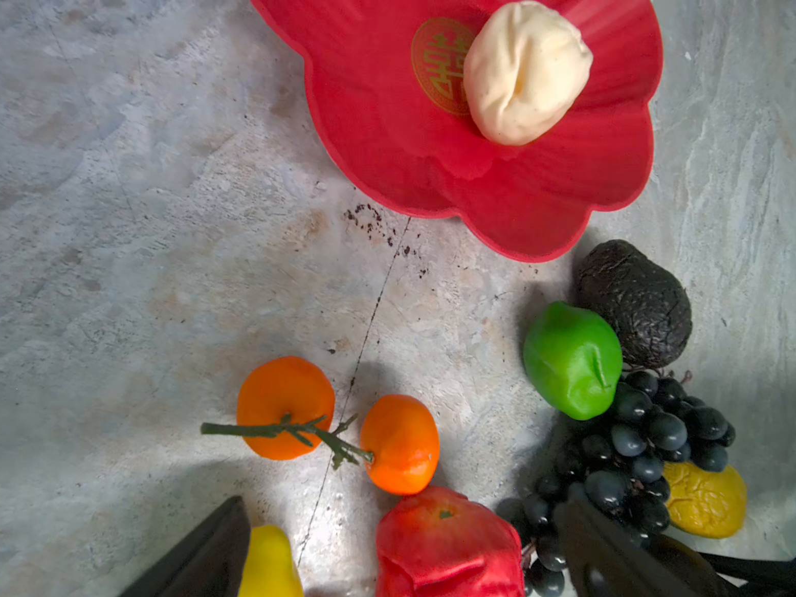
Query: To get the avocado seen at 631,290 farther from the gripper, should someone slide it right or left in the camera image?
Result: Right.
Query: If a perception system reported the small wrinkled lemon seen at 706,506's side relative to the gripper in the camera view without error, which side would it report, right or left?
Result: Right.
